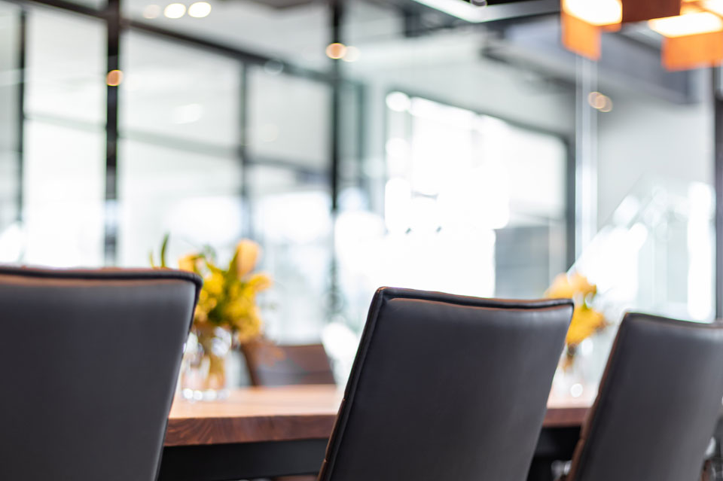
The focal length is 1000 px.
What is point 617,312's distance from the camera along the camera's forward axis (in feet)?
16.1

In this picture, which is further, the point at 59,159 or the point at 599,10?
the point at 59,159

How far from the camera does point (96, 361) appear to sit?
1.14 metres

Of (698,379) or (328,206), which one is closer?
(698,379)

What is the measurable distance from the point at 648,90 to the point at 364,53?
2.76m

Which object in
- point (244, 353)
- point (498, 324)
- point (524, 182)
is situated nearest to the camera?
point (498, 324)

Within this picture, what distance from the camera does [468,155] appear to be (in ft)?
23.0

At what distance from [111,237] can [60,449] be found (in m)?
4.03

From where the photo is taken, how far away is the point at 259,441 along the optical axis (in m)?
1.90

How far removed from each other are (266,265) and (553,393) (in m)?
3.01

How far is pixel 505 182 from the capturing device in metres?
7.26

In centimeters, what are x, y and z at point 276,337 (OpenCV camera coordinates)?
(-51, 58, 601)

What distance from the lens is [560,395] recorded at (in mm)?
3109

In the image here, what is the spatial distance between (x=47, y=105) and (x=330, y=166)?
2.09 m

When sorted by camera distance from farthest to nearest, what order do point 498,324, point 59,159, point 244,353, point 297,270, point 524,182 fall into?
point 524,182
point 297,270
point 59,159
point 244,353
point 498,324

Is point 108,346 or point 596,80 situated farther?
point 596,80

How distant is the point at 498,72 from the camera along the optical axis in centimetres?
727

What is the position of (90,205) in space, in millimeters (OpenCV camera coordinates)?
(-1346, -176, 4978)

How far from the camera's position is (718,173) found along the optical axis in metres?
7.18

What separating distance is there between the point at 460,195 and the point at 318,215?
1.17m

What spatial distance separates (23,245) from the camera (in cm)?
462

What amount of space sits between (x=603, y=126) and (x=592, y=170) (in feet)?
1.28

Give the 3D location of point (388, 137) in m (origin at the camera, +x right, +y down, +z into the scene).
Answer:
(0.18, -0.68, 6.62)
